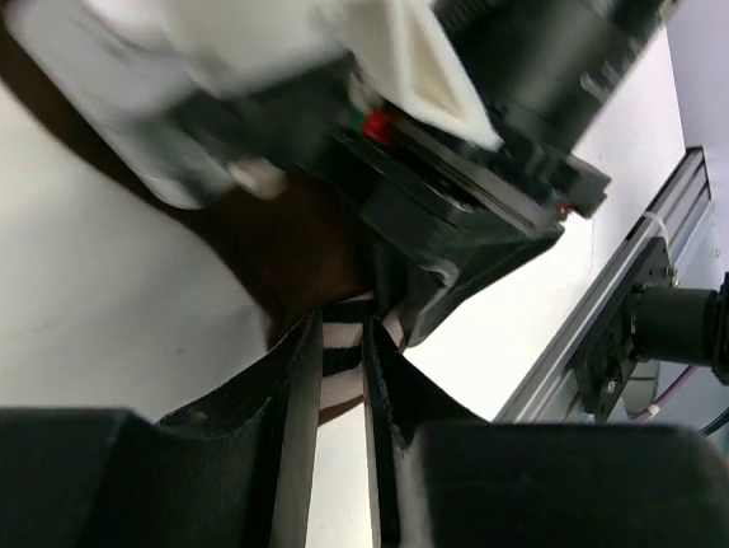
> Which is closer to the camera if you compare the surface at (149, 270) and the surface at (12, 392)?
The surface at (12, 392)
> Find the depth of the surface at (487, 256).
Approximately 177 millimeters
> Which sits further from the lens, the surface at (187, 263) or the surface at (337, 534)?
The surface at (337, 534)
